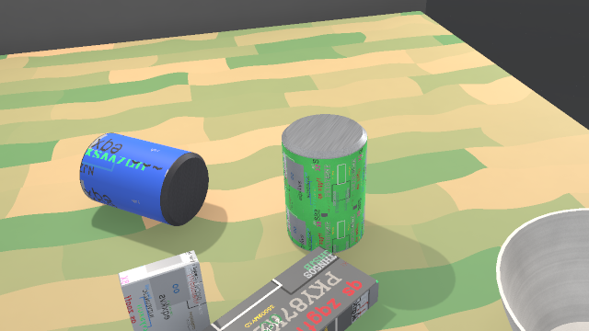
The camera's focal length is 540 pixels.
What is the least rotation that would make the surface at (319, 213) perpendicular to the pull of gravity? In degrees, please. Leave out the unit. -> 90
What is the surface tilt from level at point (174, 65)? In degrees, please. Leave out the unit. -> 0
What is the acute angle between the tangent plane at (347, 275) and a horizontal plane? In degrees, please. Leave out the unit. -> 0
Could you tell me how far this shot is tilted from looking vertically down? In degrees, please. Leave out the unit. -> 58
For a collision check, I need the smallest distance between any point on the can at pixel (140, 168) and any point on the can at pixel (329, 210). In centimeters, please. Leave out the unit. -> 9.1
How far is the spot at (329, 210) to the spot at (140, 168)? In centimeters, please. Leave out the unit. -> 18.4
